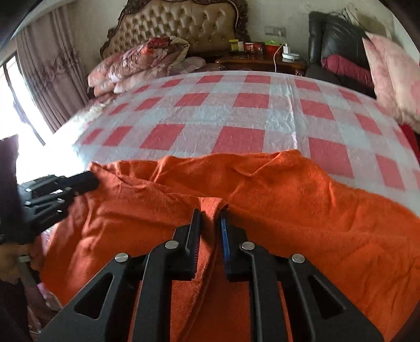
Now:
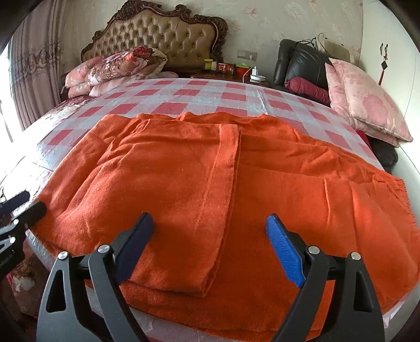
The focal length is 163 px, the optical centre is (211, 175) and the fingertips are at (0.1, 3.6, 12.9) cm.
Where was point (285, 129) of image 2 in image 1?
[316, 183]
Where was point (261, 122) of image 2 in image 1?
[278, 170]
